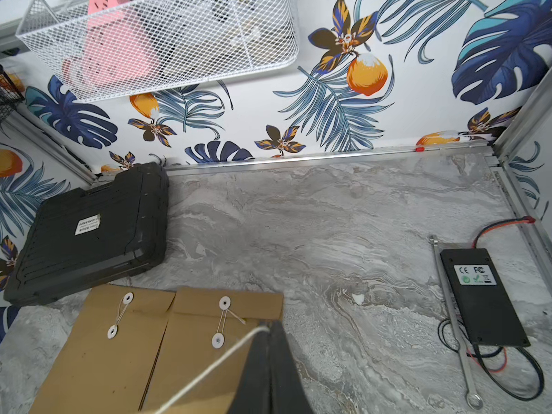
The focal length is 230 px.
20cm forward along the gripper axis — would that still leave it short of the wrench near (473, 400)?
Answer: No.
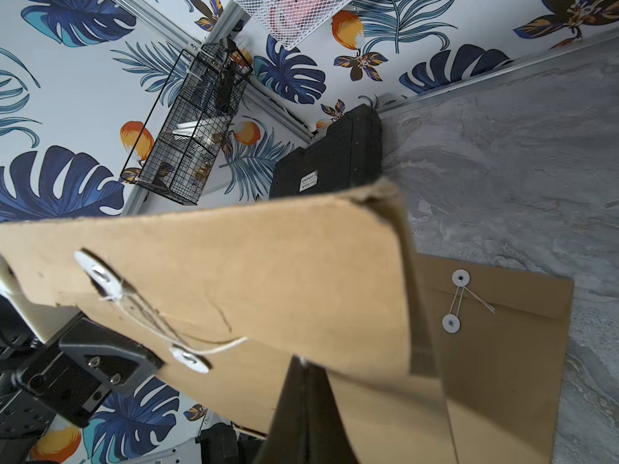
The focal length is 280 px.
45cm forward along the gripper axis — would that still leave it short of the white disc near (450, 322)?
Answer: No.
